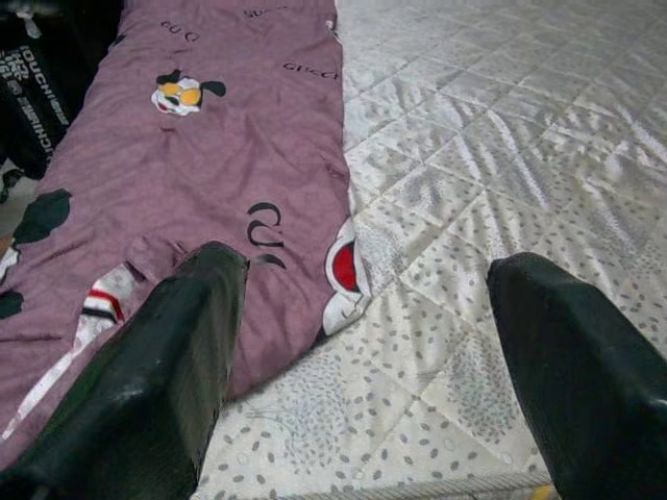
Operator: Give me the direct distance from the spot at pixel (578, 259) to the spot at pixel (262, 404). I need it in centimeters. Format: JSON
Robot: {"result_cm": 38.0}
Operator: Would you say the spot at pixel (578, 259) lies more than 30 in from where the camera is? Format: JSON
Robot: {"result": false}
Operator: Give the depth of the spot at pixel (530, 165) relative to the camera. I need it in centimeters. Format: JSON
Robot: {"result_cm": 59.8}
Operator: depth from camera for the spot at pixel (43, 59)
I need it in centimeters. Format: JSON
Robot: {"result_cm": 102.3}
